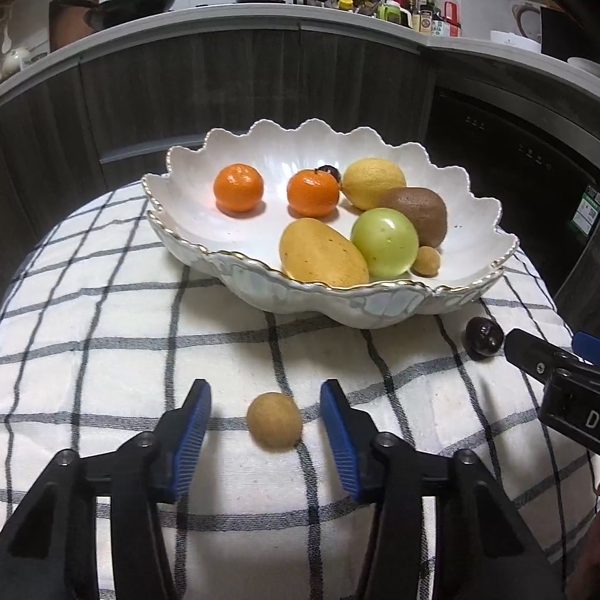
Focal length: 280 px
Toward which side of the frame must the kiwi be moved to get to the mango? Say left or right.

Left.

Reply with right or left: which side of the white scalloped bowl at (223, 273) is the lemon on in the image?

Right.

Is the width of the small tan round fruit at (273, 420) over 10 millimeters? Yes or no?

Yes.

